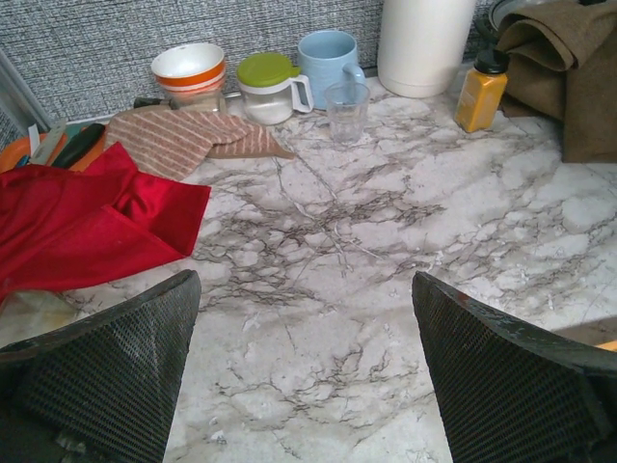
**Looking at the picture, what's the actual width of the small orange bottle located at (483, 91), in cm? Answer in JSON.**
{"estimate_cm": 5.3}

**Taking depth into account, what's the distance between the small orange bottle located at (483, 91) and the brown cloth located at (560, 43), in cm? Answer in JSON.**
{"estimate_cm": 9.4}

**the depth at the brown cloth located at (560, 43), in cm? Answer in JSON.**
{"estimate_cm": 44.1}

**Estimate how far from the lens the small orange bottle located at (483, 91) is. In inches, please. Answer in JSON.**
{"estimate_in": 19.8}

